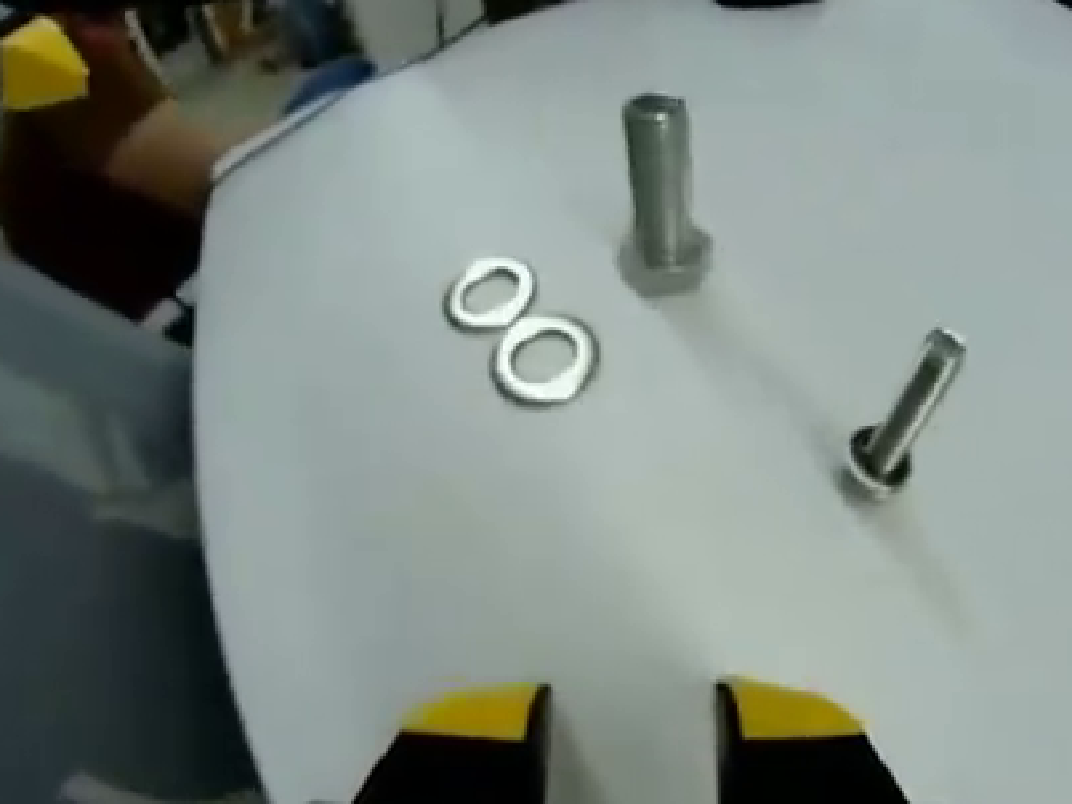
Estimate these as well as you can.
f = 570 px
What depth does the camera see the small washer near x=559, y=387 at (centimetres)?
17.6

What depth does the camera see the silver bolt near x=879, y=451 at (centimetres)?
13.5

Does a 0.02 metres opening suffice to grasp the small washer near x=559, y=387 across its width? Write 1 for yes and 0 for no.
0

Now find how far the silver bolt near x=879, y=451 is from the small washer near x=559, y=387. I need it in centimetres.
9.7

